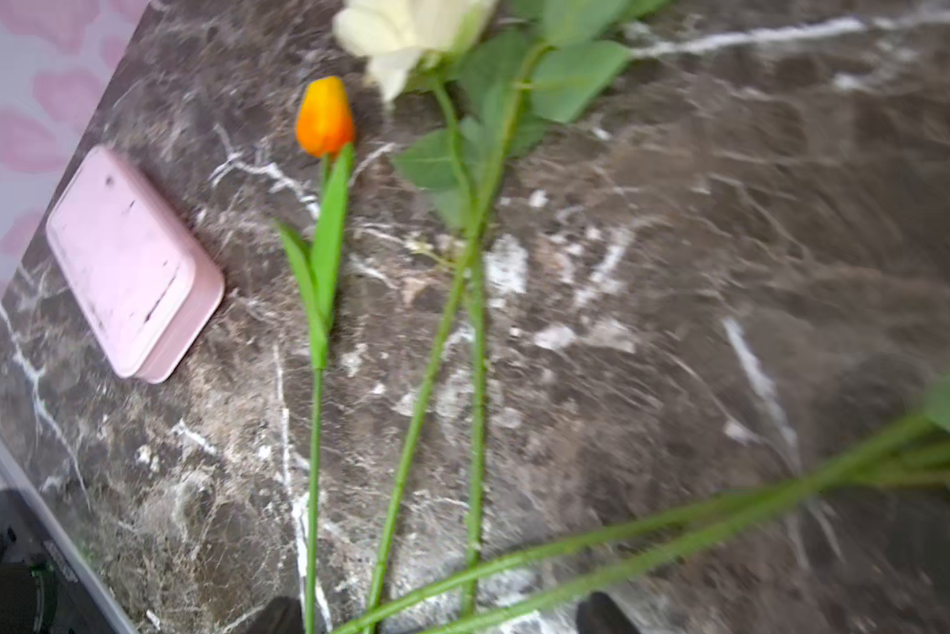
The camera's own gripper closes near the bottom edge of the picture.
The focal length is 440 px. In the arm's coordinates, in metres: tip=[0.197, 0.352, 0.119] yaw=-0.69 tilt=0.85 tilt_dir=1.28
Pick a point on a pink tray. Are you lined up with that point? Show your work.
Pink tray: pixel (143, 277)
Spot straight below the gripper: (536, 571)
Error right in the picture ≈ -0.245 m
Error up in the picture ≈ 0.161 m
Picture right, in the arm's axes = (cos(yaw), sin(yaw)) = (cos(-0.69), sin(-0.69)) = (0.771, -0.637)
Picture up, in the arm's axes = (-sin(yaw), cos(yaw)) = (0.637, 0.771)
Move = error right × picture right + error up × picture up = -0.245 × (0.771, -0.637) + 0.161 × (0.637, 0.771) = (-0.086, 0.280) m
Target = tip + move = (0.197, 0.352) + (-0.086, 0.280) = (0.111, 0.632) m
Length of the move = √((-0.086)² + 0.280²) = 0.293 m
Lined up (within 0.02 m)? 0.293 ≥ 0.02, so no
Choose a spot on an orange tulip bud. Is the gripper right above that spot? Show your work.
Orange tulip bud: pixel (324, 123)
Spot straight below the gripper: (536, 571)
Error right in the picture ≈ -0.103 m
Error up in the picture ≈ 0.226 m
Picture right, in the arm's axes = (cos(yaw), sin(yaw)) = (cos(-0.69), sin(-0.69)) = (0.771, -0.637)
Picture up, in the arm's axes = (-sin(yaw), cos(yaw)) = (0.637, 0.771)
Move = error right × picture right + error up × picture up = -0.103 × (0.771, -0.637) + 0.226 × (0.637, 0.771) = (0.065, 0.240) m
Target = tip + move = (0.197, 0.352) + (0.065, 0.240) = (0.262, 0.592) m
Length of the move = √(0.065² + 0.240²) = 0.249 m
Lined up (within 0.02 m)? 0.249 ≥ 0.02, so no
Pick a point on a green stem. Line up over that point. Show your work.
Green stem: pixel (915, 426)
Spot straight below the gripper: (536, 571)
Error right in the picture ≈ 0.130 m
Error up in the picture ≈ 0.049 m
Picture right, in the arm's axes = (cos(yaw), sin(yaw)) = (cos(-0.69), sin(-0.69)) = (0.771, -0.637)
Picture up, in the arm's axes = (-sin(yaw), cos(yaw)) = (0.637, 0.771)
Move = error right × picture right + error up × picture up = 0.130 × (0.771, -0.637) + 0.049 × (0.637, 0.771) = (0.131, -0.045) m
Target = tip + move = (0.197, 0.352) + (0.131, -0.045) = (0.328, 0.307) m
Length of the move = √(0.131² + (-0.045)²) = 0.139 m
Lined up before moving (within 0.02 m)? 0.139 ≥ 0.02, so no
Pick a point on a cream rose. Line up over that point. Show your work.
Cream rose: pixel (408, 15)
Spot straight below the gripper: (536, 571)
Error right in the picture ≈ -0.041 m
Error up in the picture ≈ 0.253 m
Picture right, in the arm's axes = (cos(yaw), sin(yaw)) = (cos(-0.69), sin(-0.69)) = (0.771, -0.637)
Picture up, in the arm's axes = (-sin(yaw), cos(yaw)) = (0.637, 0.771)
Move = error right × picture right + error up × picture up = -0.041 × (0.771, -0.637) + 0.253 × (0.637, 0.771) = (0.130, 0.221) m
Target = tip + move = (0.197, 0.352) + (0.130, 0.221) = (0.327, 0.573) m
Length of the move = √(0.130² + 0.221²) = 0.256 m
Lined up before moving (within 0.02 m)? 0.256 ≥ 0.02, so no
